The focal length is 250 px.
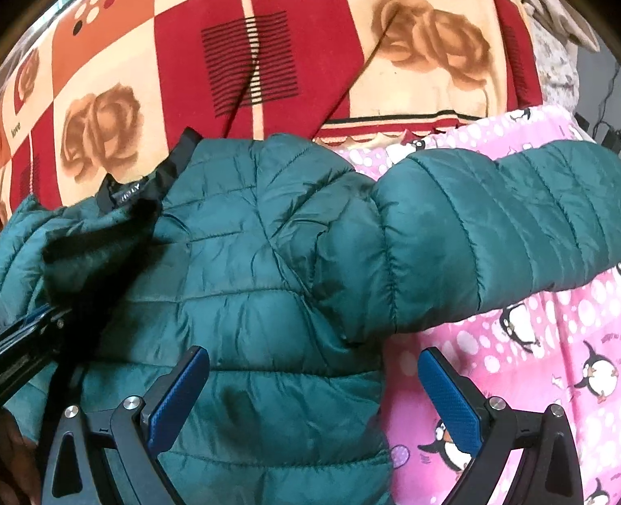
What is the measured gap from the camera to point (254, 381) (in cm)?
11.5

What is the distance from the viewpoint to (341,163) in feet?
0.74

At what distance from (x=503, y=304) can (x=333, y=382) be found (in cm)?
10.1

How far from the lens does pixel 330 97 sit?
0.26 m

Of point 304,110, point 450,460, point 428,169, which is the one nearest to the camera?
point 450,460

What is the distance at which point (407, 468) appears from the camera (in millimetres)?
92

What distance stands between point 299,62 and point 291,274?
10.24 inches

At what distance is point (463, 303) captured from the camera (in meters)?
0.10

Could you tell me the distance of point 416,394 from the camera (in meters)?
0.12

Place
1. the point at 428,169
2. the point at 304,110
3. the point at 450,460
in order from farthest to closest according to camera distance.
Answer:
the point at 304,110, the point at 428,169, the point at 450,460

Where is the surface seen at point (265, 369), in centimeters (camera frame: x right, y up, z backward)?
(-2.3, -6.1, -12.0)

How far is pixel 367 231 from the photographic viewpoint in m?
0.13

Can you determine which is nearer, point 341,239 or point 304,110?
point 341,239

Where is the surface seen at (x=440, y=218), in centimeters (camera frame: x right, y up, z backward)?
(6.8, 1.9, -12.0)

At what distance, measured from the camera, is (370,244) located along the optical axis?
123mm

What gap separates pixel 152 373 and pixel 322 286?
0.12m

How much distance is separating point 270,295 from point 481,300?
115 mm

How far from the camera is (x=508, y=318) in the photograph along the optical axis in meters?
0.16

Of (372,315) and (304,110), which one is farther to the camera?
(304,110)

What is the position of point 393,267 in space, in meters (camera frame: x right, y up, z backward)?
(0.038, -0.007, -0.112)

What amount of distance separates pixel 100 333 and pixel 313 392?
6.40 inches

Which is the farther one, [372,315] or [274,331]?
[274,331]

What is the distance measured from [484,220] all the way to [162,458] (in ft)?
0.72
